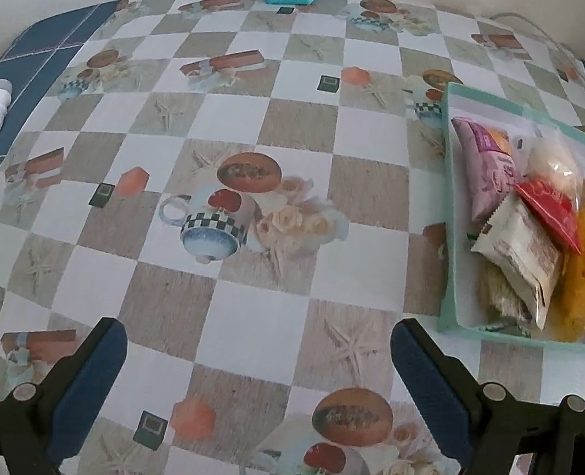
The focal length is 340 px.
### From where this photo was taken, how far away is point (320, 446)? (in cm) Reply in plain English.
Looking through the camera, point (320, 446) is about 18.4 cm away.

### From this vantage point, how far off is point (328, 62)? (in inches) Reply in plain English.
The z-distance from the camera to point (328, 62) is 12.9 in.

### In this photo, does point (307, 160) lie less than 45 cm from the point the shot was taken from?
yes

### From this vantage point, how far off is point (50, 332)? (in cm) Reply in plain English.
The camera is separated from point (50, 332) by 21.1 cm.

